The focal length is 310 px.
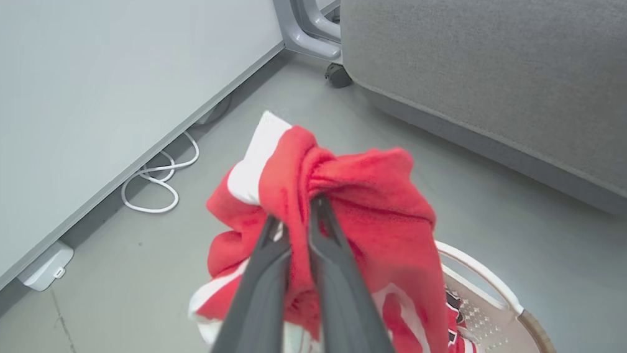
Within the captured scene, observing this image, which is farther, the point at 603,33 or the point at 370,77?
the point at 370,77

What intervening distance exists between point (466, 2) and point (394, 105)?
0.693 feet

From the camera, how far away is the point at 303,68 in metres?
0.79

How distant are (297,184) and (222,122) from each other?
2.242 ft

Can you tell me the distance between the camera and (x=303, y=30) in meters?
0.77

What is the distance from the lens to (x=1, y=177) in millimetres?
435

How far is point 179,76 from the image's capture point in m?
0.58

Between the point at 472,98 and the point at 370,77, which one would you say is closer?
the point at 472,98

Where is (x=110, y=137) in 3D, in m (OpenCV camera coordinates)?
(-0.365, -0.070, 0.536)

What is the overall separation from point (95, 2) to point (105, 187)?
320mm

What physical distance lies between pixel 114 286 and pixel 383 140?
1.885 feet

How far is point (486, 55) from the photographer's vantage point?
351 millimetres

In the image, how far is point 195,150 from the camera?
686 mm

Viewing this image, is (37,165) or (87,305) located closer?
(37,165)

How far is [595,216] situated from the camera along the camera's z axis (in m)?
0.45

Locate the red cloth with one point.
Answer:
[370,213]

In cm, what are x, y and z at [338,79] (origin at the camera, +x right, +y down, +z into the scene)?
(5.9, -22.8, 71.3)

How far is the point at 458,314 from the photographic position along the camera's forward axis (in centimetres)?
33.7
